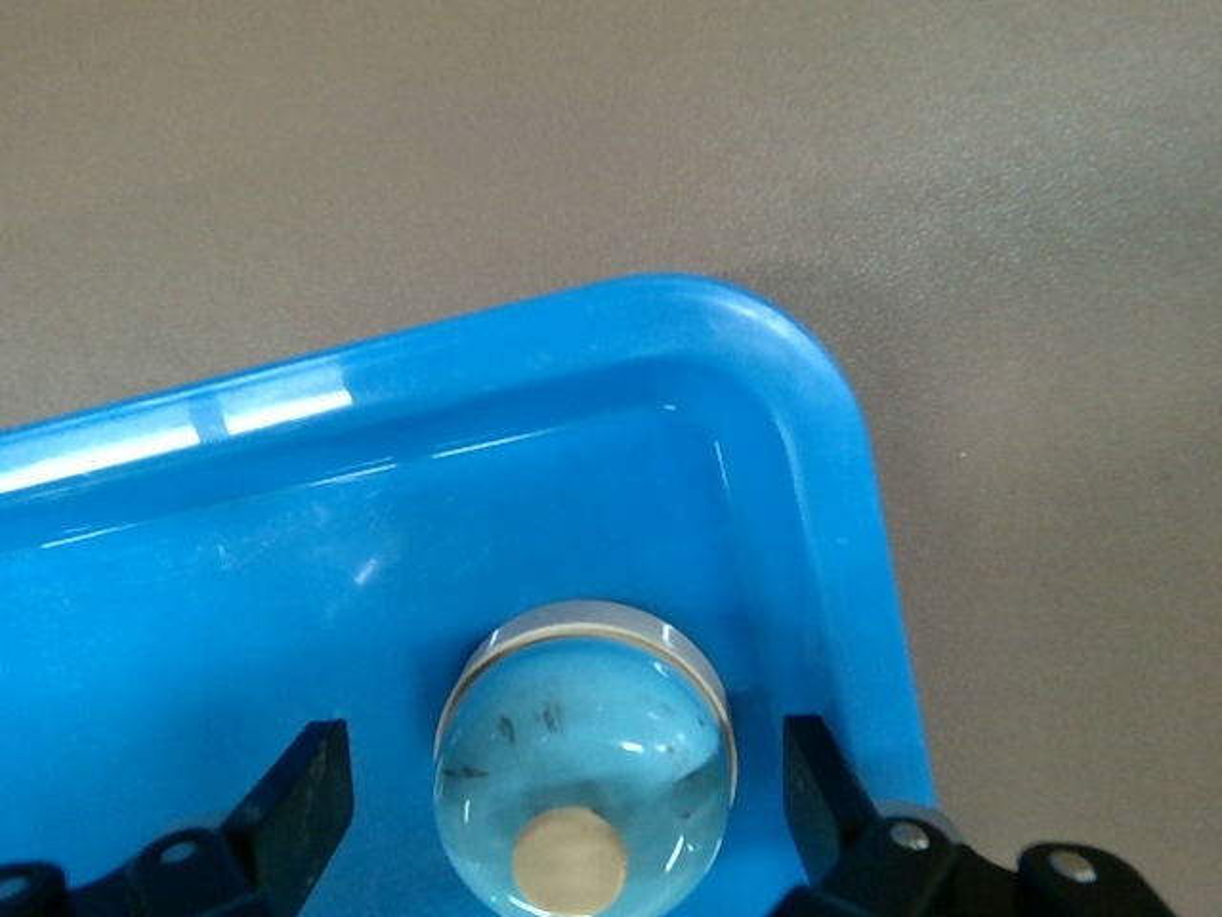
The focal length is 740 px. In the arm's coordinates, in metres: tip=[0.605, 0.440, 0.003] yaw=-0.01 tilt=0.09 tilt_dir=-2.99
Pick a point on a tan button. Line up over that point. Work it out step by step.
Tan button: pixel (569, 862)
Spot straight below the gripper: (566, 730)
Error right in the picture ~ 0.006 m
Error up in the picture ~ -0.003 m
Picture right, in the arm's axes = (cos(yaw), sin(yaw)) = (cos(-0.01), sin(-0.01)) = (1.000, -0.010)
Picture up, in the arm's axes = (-sin(yaw), cos(yaw)) = (0.010, 1.000)
Move = error right * picture right + error up * picture up = 0.006 * (1.000, -0.010) + (-0.003) * (0.010, 1.000) = (0.006, -0.003) m
Target = tip + move = (0.605, 0.440) + (0.006, -0.003) = (0.611, 0.437) m
Length of the move = sqrt(0.006**2 + (-0.003)**2) = 0.007 m
Lined up to begin with (within 0.02 m)? 0.007 < 0.02, so yes
